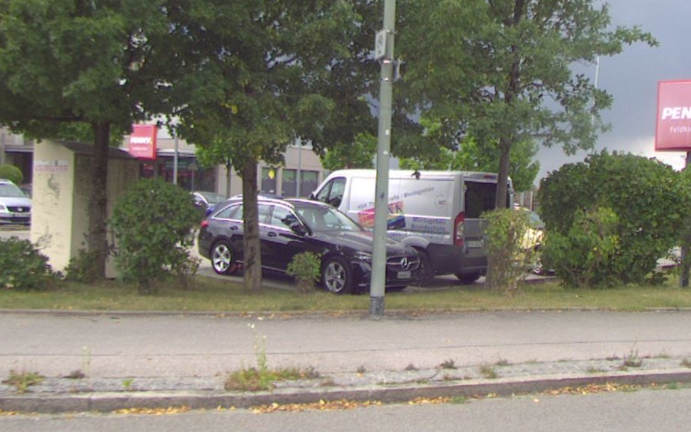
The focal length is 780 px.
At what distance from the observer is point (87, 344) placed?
22.0 ft

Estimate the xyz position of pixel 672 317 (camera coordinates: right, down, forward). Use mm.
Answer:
(3945, 1182, 9282)

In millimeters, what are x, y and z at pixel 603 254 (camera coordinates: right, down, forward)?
(3848, 548, 11500)

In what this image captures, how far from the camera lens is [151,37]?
29.4ft

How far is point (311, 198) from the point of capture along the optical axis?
1511cm

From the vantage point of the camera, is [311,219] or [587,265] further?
[311,219]

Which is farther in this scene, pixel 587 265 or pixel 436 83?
pixel 587 265

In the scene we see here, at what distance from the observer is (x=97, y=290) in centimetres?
944

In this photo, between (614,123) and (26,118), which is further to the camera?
(614,123)

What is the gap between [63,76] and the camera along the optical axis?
8316 mm

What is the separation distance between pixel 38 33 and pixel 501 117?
600cm

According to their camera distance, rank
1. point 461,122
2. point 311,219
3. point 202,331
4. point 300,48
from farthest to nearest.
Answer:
point 311,219, point 461,122, point 300,48, point 202,331

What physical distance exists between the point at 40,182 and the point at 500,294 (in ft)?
23.6

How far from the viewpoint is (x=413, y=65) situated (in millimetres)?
10616

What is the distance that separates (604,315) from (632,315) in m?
0.45

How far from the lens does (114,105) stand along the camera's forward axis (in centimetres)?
1075

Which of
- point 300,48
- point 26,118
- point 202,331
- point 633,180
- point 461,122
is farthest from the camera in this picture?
point 633,180

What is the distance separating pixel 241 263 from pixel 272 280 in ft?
7.57

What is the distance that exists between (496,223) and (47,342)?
6.07 metres

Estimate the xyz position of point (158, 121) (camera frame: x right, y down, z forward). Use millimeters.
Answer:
(-2353, -1145, 9805)

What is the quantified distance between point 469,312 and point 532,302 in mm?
1234

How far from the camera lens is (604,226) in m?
11.4

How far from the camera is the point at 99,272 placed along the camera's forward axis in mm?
11171
